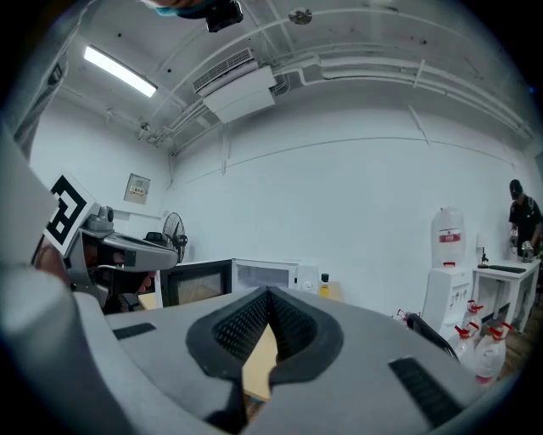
**Estimate depth: the microwave at (264, 276).**
~82.3 centimetres

**whats closer to the camera the surface at (372, 128) or the surface at (207, 264)**
the surface at (207, 264)

**Estimate how far from the lens the surface at (345, 131) is.**
~109.9 centimetres

**how far between the microwave at (264, 276) and the surface at (194, 123)**
~254.9 centimetres

